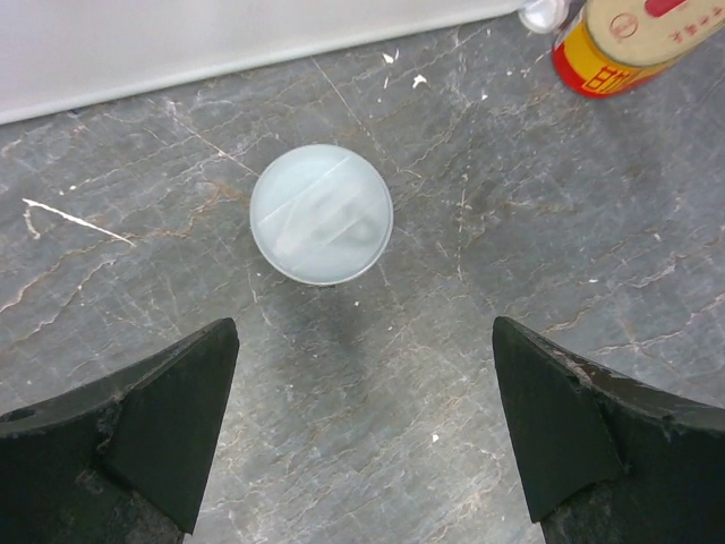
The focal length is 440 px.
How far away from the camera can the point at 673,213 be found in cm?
31.0

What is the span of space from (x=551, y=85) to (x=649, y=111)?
7.7 centimetres

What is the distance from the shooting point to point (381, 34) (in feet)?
0.93

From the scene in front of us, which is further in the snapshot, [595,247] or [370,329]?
[595,247]

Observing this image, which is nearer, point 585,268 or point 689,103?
point 585,268

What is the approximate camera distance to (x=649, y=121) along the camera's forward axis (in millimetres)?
315

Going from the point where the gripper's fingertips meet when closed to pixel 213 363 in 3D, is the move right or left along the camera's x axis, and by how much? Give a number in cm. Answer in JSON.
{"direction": "left", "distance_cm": 4.2}

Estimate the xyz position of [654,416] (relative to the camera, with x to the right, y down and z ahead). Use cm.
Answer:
(4.4, 2.3, 6.8)

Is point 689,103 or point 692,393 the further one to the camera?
point 689,103

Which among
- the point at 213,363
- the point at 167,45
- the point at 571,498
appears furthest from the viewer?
the point at 167,45

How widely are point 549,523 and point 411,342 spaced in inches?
6.99

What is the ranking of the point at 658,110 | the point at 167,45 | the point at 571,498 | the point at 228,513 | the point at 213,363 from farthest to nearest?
1. the point at 658,110
2. the point at 228,513
3. the point at 167,45
4. the point at 213,363
5. the point at 571,498

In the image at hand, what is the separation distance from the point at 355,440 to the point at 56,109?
0.870 feet

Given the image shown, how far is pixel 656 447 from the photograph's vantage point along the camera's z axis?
0.06m

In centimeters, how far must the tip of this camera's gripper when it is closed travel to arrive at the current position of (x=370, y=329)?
12.8

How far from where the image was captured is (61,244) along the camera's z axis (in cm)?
25.9

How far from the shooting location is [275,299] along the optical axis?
271 mm

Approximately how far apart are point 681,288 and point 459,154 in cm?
18.2

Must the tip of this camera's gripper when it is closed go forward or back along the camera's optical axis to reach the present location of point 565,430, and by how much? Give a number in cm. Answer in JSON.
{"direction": "back", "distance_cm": 5.7}

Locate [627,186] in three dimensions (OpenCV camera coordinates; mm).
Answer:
(181, -60, 308)

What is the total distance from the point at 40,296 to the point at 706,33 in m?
0.44

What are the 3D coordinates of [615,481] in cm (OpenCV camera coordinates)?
(4.2, 3.5, 7.4)

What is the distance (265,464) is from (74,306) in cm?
14.6

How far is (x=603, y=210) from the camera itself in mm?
304

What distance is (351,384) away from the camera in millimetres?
272

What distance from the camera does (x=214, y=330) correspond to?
131mm

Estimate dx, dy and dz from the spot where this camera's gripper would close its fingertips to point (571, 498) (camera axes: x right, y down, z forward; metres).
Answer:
(0.044, 0.027, -0.059)
